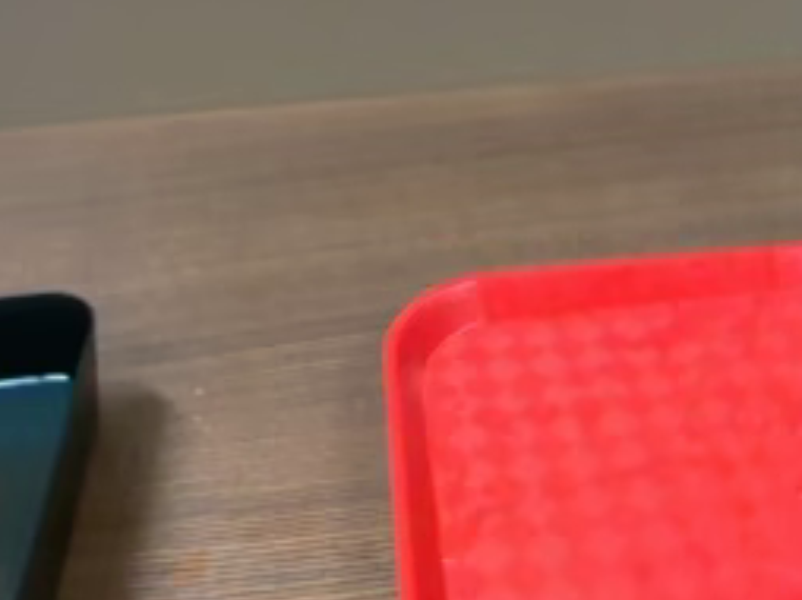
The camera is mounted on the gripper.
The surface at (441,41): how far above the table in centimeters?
2.9 centimetres

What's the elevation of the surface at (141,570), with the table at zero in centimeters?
0.0 centimetres

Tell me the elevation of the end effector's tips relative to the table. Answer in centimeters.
17.3 centimetres

